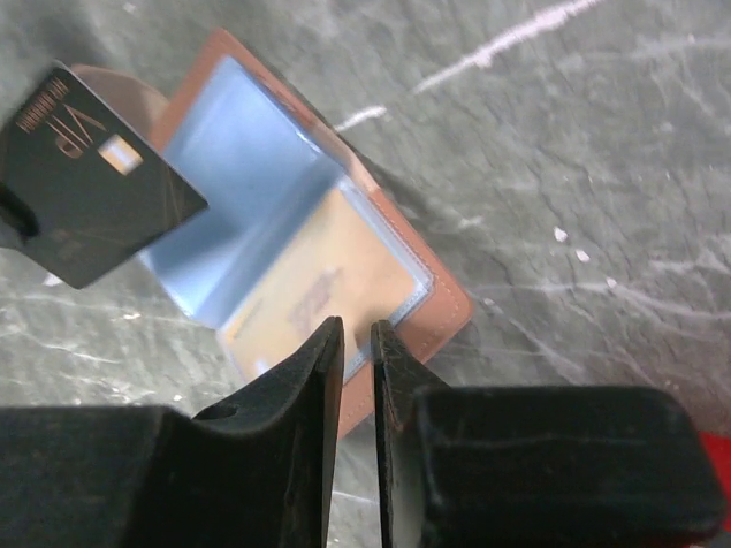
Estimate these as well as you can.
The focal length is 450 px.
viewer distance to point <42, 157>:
0.14 meters
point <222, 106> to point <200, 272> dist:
0.07 meters
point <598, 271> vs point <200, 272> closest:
point <598, 271>
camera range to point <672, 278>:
0.15 meters
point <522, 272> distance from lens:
0.17 meters
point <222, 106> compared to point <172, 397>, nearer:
point <222, 106>
